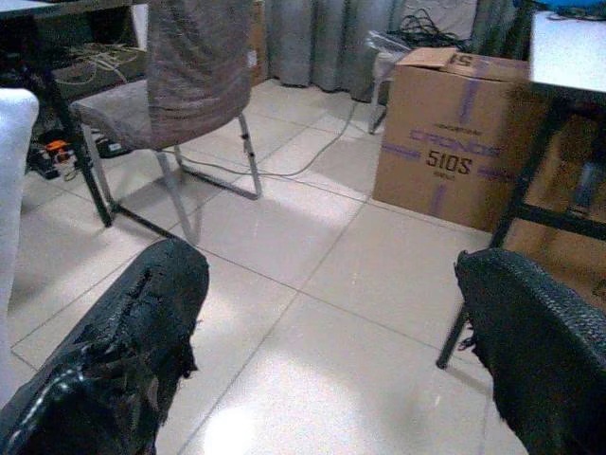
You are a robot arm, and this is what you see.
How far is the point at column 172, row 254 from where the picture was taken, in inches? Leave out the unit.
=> 3.4
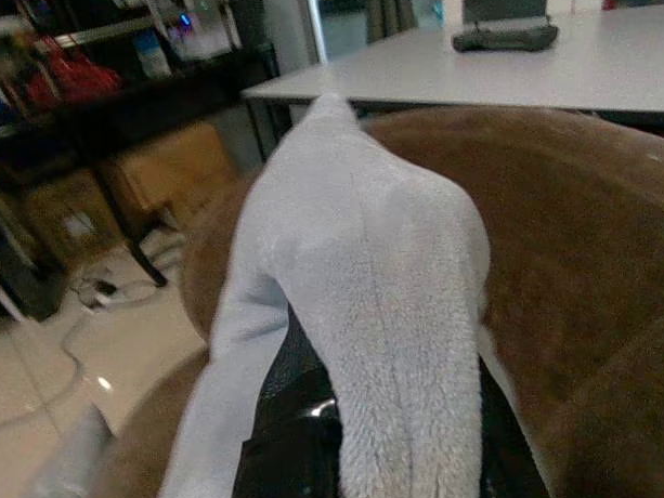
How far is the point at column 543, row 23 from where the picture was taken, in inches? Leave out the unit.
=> 40.5
